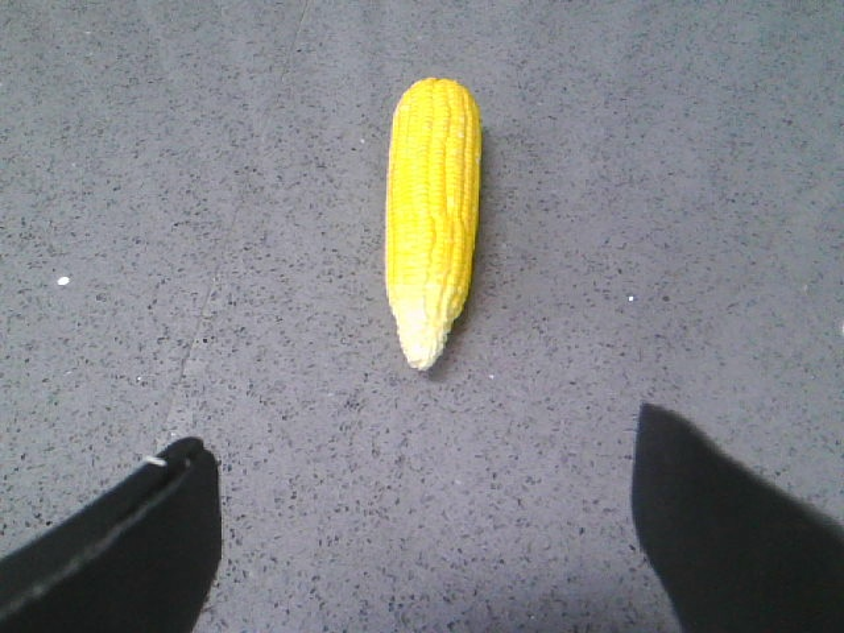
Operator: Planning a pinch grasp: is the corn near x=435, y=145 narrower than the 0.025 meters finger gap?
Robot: no
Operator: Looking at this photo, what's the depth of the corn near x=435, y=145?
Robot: Maybe 13.4 inches.
